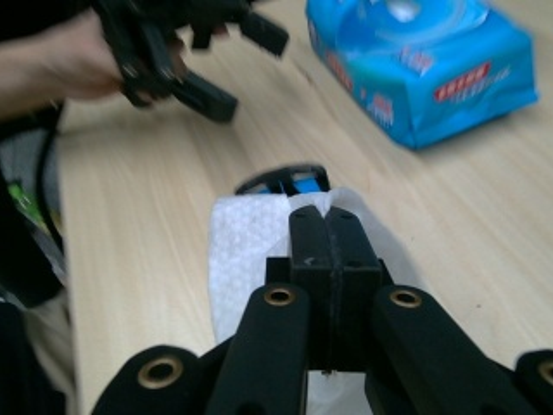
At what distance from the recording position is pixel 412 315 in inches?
2.49

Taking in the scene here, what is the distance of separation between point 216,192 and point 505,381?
0.281 m

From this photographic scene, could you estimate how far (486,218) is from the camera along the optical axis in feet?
0.863

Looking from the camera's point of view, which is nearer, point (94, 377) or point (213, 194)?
point (94, 377)

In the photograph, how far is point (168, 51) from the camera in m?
0.248

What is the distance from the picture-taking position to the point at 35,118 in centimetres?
39.7

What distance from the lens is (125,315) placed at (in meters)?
0.262

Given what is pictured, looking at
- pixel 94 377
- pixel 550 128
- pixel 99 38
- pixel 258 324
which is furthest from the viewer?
pixel 550 128

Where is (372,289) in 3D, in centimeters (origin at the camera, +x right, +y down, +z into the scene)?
(1.8, 1.6, 7.2)

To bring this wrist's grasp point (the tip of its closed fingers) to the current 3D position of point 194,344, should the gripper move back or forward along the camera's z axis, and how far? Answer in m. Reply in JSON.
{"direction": "forward", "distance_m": 0.130}

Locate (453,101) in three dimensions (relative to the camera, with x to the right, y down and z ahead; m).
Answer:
(0.134, -0.080, 0.281)

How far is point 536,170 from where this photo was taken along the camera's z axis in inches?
11.04

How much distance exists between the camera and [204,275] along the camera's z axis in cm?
27.0

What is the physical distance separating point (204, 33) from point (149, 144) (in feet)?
0.399

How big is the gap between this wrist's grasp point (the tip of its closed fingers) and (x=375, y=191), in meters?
0.193

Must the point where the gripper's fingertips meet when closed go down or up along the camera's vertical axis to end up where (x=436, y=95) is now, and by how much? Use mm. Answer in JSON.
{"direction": "up", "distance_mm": 89}

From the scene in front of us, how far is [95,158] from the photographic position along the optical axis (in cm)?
36.6

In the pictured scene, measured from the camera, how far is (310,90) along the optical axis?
378 mm

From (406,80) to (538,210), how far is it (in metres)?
0.131

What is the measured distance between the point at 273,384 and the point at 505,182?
0.289m

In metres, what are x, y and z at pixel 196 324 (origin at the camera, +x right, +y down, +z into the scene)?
(-0.053, 0.077, 0.250)

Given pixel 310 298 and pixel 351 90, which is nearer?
pixel 310 298

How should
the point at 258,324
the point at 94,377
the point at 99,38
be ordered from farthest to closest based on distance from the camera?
the point at 99,38
the point at 94,377
the point at 258,324

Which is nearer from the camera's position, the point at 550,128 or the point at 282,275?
the point at 282,275

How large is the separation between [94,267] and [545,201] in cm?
33.7

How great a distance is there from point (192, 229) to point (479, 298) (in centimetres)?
20.8

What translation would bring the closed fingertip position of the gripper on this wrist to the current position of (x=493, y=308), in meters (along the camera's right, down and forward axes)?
(0.122, 0.055, 0.114)
